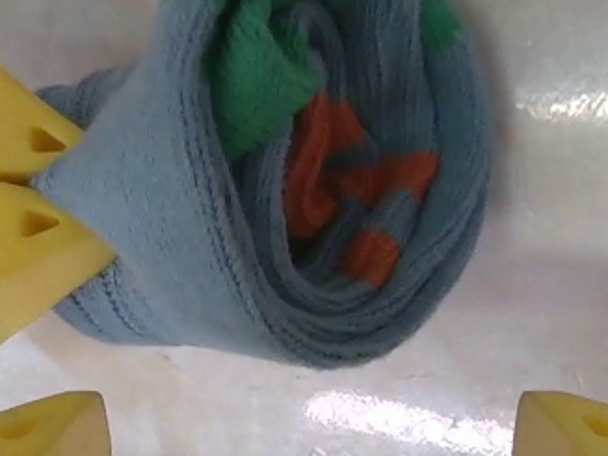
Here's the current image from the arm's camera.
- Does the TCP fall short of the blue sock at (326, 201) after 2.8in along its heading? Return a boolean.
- False
